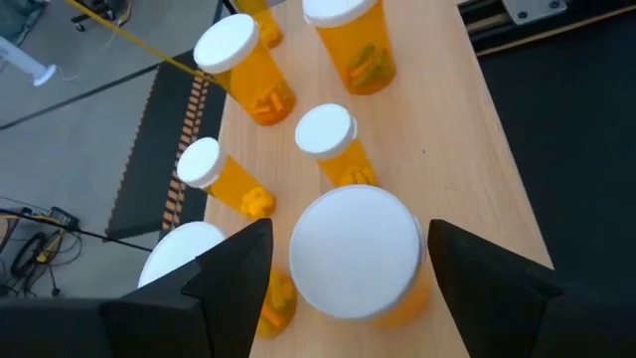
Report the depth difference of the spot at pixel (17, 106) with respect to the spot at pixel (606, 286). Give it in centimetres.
313.9
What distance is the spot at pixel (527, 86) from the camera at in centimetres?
33.2
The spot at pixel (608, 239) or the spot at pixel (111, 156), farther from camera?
spot at pixel (111, 156)
